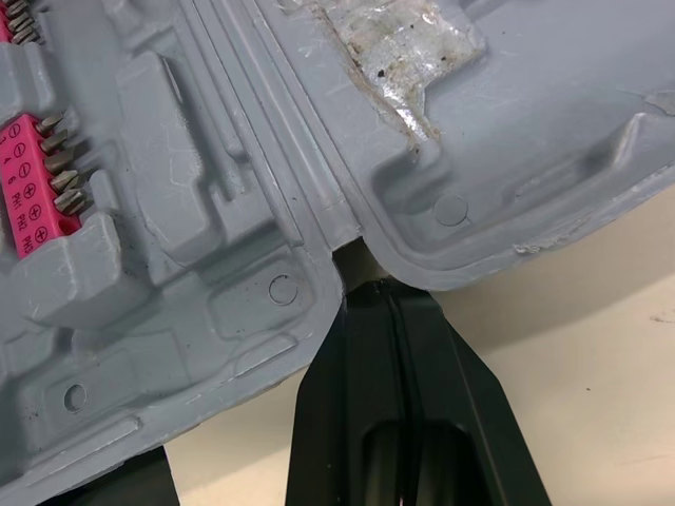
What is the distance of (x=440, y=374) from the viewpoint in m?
0.064

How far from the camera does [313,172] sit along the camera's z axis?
3.79 inches

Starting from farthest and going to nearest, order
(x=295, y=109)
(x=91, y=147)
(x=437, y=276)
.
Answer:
(x=91, y=147) > (x=295, y=109) > (x=437, y=276)

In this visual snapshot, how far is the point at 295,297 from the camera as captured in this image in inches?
4.09

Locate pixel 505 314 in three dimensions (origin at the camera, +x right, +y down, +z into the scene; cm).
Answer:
(4.0, 1.4, 9.9)

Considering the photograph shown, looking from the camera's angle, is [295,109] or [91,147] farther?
[91,147]

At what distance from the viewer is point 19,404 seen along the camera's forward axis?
0.393 feet

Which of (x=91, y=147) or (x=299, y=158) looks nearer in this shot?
(x=299, y=158)

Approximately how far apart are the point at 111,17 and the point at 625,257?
17.5 centimetres

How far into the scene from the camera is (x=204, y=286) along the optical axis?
0.110 meters

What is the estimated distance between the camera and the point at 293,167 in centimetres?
9.8

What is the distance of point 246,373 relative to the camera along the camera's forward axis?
87 millimetres

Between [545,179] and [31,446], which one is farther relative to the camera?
[31,446]

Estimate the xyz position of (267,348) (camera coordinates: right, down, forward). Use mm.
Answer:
(-15, 20, 87)

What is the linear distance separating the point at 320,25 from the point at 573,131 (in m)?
0.068

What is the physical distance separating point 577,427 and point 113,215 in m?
0.130

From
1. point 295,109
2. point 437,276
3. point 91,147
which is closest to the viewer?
point 437,276

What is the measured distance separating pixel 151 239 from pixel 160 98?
4.0 cm

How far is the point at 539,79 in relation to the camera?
9.9 centimetres

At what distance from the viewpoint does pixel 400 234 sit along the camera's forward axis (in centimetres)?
9.2

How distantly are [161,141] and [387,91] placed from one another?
0.063m

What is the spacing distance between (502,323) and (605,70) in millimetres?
64

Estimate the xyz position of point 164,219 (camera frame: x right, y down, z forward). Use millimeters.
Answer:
(-46, -9, 107)
